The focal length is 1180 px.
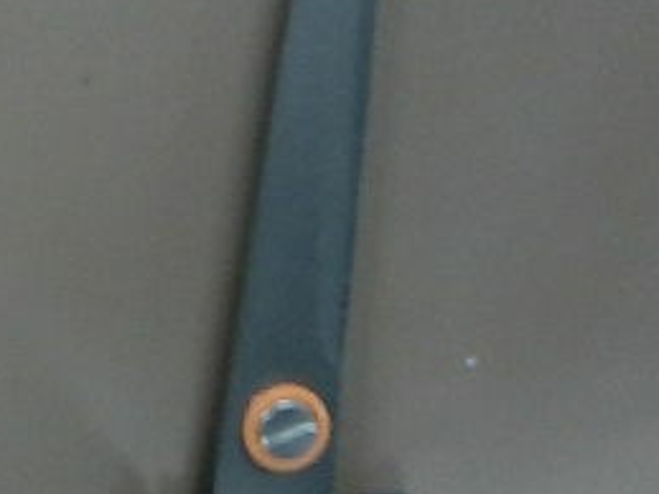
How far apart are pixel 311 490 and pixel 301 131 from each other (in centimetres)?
4.3

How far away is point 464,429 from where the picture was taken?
0.531 feet

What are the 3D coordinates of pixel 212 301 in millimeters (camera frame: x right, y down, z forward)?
(-15, 7, 148)

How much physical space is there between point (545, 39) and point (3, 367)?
79 mm

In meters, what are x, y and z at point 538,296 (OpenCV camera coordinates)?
(0.027, 0.006, 0.160)

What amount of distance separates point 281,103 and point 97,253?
0.029m

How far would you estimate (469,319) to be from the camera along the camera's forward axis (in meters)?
0.158

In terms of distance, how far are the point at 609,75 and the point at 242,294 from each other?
55 mm

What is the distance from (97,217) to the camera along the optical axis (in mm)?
141

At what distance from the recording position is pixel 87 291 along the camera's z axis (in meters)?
0.143

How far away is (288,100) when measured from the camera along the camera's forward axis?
14.1 cm

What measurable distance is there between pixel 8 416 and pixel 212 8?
0.056 m

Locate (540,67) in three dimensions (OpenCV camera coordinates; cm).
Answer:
(2.6, -2.3, 15.3)

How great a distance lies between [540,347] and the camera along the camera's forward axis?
6.38 inches

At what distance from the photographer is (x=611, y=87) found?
0.156m

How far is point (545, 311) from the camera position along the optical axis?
6.34 inches

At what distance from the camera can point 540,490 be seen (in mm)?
167

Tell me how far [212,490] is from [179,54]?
53mm
